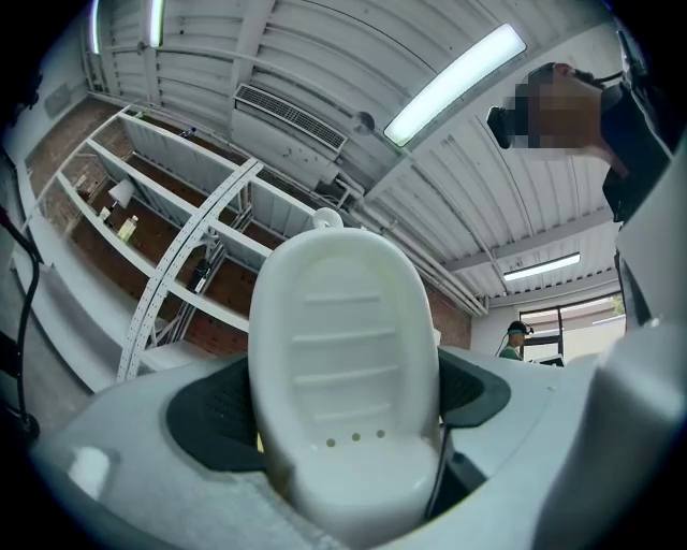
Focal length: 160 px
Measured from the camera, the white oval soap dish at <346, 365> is 0.08 meters away.
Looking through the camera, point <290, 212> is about 1.15 meters away.
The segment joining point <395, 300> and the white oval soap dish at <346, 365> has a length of 0.04 meters.
